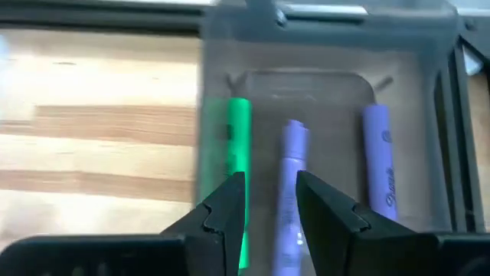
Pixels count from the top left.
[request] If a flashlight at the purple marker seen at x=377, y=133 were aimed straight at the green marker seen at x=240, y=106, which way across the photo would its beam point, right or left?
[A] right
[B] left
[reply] [B] left
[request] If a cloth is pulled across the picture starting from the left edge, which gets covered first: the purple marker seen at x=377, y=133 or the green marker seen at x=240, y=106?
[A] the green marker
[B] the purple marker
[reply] [A] the green marker
